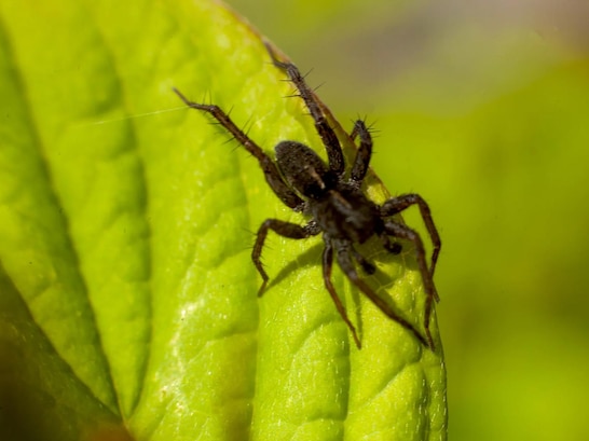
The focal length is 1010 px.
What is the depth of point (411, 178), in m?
0.05
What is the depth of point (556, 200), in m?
0.04
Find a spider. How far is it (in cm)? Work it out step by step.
Pixel: (333, 203)
Edges: (176, 88), (433, 347)
Size in pixels = sqrt((433 - 176)^2 + (347 - 88)^2) = 365 px
Real size: about 1.6 cm
Depth = focal length * real size / size in pixels = 1010 * 1.6 / 365 = 4.4 cm
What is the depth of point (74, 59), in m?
0.04
